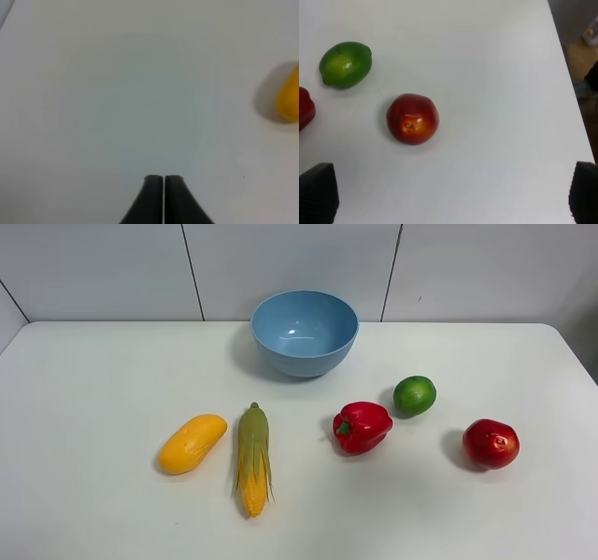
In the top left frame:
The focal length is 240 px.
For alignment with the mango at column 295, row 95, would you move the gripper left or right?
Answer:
Right
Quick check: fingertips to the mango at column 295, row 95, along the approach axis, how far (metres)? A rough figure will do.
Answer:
0.22 m
